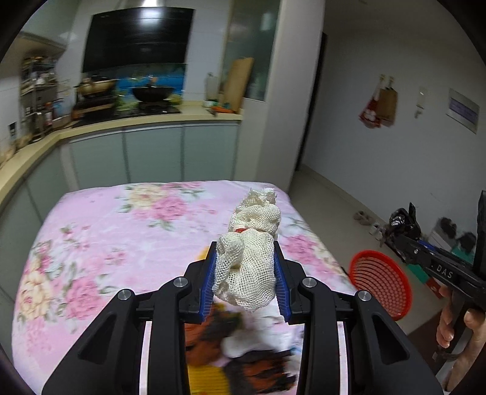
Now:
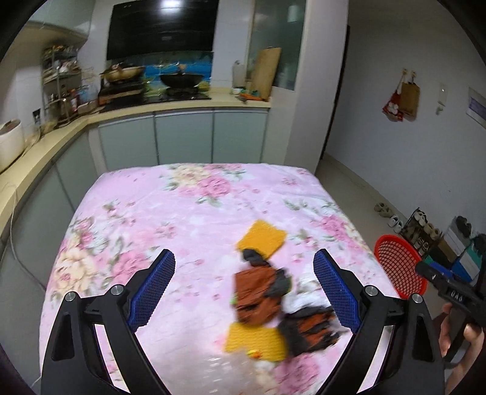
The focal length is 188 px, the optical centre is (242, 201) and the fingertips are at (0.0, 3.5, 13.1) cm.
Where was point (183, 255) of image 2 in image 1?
[129, 284]
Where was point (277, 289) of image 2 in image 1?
[215, 332]
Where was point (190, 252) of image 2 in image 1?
[136, 281]
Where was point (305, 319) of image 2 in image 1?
[252, 363]
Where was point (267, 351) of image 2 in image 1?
[212, 391]
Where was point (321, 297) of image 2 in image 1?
[270, 342]
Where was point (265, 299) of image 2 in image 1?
[201, 342]
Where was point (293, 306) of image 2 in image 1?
[236, 350]
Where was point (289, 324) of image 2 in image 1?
[232, 367]
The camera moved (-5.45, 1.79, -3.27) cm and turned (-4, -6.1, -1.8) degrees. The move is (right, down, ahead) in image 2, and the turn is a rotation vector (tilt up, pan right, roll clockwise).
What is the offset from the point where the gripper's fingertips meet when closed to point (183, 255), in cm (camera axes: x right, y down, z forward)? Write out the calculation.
Same point in image 1: (129, 284)
Lens distortion: too large to triangulate
Estimated depth: about 29.6 cm
Right of the camera: about -9.9 cm
Down from the camera: about 8.9 cm
From the fingertips = (right, down, depth) - fingertips = (-9.9, 8.9, 29.6) - (0.0, 3.5, 13.1) = (-9.9, 5.4, 16.5) cm
Between the fingers? no
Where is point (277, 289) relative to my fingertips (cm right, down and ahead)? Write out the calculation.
Same point in image 1: (215, 332)
Lens distortion: too large to triangulate
Estimated depth: about 18.9 cm
Right of the camera: about 3.9 cm
Down from the camera: about 9.7 cm
From the fingertips = (right, down, depth) - fingertips = (3.9, 9.7, 18.9) - (0.0, 3.5, 13.1) = (3.9, 6.2, 5.8) cm
Between the fingers? no
